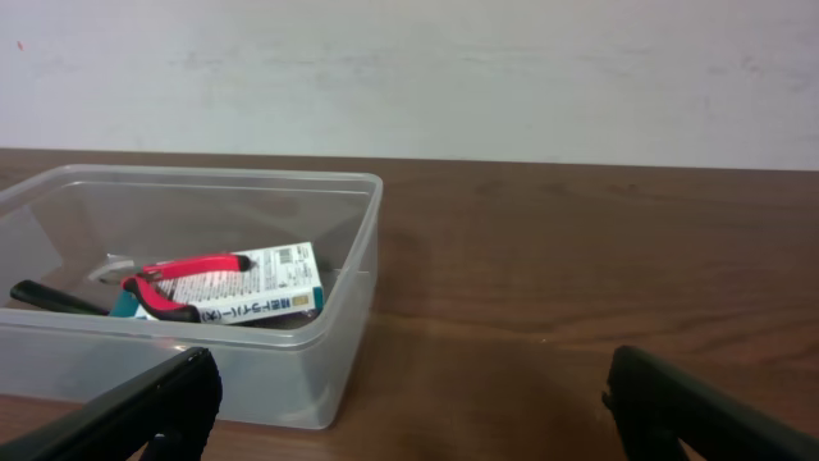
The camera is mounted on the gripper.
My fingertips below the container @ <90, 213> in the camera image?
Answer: Yes.
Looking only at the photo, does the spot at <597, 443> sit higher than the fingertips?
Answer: No.
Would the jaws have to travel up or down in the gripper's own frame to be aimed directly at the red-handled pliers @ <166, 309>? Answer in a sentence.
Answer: Shift down.
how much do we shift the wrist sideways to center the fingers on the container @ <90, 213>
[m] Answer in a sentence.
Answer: It comes to 0.306 metres left.
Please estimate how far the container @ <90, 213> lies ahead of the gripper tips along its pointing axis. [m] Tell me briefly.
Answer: About 0.293 metres.
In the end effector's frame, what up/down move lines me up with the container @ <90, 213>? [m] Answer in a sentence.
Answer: It's 0.080 metres down.
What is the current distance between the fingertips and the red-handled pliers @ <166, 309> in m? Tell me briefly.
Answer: About 0.255 metres from the red-handled pliers @ <166, 309>.
